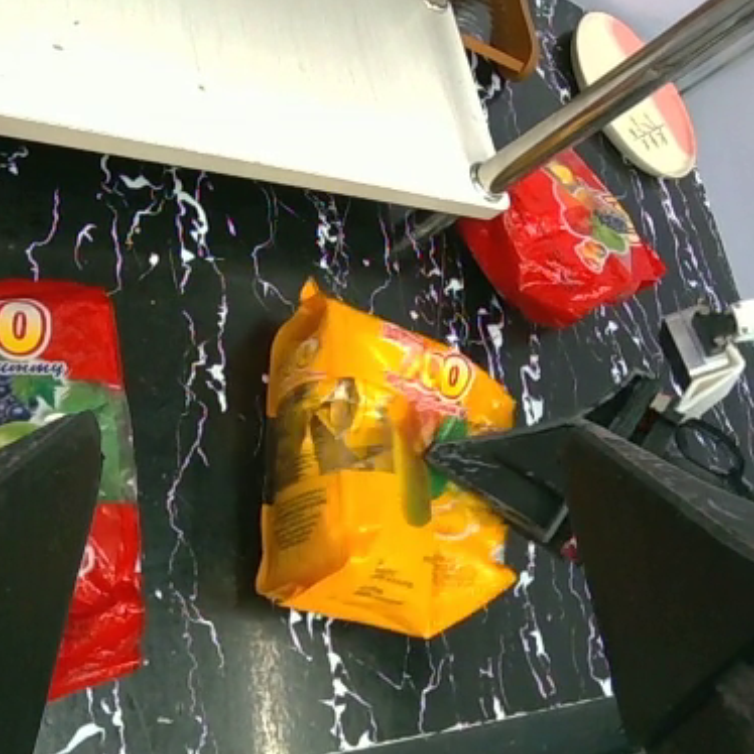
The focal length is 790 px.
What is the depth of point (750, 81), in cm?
94.9
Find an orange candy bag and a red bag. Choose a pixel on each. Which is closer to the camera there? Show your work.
Orange candy bag: pixel (375, 543), depth ≈ 35.6 cm
Red bag: pixel (565, 255), depth ≈ 55.7 cm
Compare the depths: 35.6 < 55.7
Closer to the camera: orange candy bag
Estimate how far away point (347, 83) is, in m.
0.480
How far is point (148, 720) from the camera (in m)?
0.343
